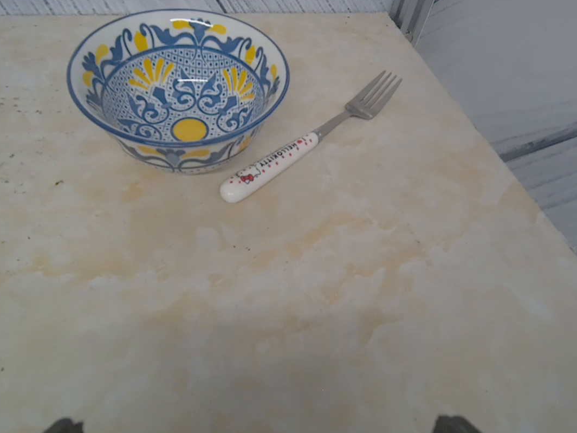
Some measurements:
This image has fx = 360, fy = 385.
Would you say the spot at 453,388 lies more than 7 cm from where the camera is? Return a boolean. True
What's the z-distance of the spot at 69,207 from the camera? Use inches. 7.7 in.
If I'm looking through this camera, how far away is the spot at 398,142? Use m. 0.271 m.
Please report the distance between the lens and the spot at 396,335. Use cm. 18.6 cm.
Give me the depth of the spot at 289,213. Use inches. 8.6 in.
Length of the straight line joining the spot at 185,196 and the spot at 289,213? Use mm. 62 mm.
